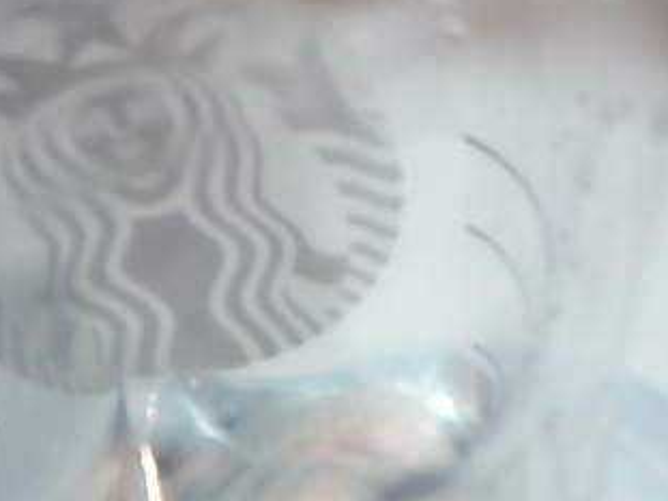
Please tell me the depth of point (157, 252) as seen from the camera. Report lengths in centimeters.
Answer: 24.7 centimeters
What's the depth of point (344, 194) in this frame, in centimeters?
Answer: 25.8 centimeters
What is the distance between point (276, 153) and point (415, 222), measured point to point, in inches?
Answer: 1.9 inches
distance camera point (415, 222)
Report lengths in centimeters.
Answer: 24.6 centimeters
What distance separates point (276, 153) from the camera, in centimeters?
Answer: 27.1 centimeters
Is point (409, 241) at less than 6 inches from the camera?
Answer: no
